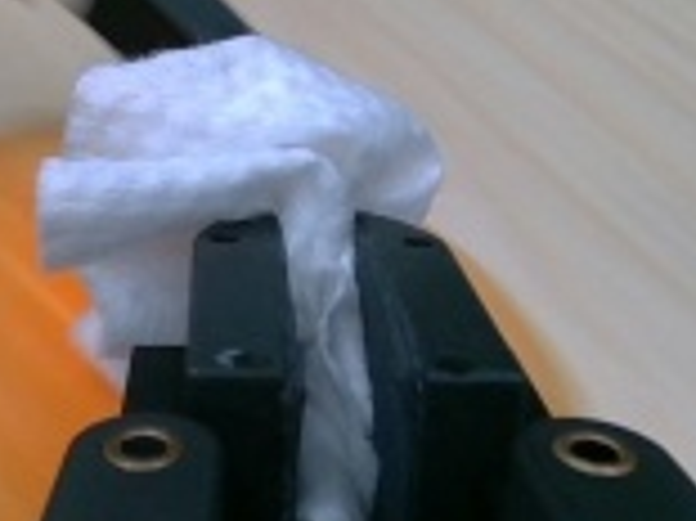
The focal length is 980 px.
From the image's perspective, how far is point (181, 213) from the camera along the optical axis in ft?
0.314

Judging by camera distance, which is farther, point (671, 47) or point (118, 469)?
point (671, 47)

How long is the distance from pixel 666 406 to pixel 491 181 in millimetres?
83

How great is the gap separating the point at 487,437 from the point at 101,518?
0.099 ft

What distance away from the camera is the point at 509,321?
0.870 feet

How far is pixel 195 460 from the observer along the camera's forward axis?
0.214 feet

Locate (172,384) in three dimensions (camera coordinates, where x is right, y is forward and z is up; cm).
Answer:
(-1.5, 8.2, -1.0)

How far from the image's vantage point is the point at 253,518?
74mm

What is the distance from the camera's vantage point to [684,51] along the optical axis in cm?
35.1

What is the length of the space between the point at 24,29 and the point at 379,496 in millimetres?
296

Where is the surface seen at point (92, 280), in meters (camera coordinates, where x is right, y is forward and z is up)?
(-0.027, 0.099, -0.002)

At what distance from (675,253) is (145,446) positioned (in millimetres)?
243

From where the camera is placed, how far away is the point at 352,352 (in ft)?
0.307

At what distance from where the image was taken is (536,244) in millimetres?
285

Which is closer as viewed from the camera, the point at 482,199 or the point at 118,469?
the point at 118,469

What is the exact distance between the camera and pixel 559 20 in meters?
0.358

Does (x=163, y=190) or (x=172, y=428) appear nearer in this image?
(x=172, y=428)
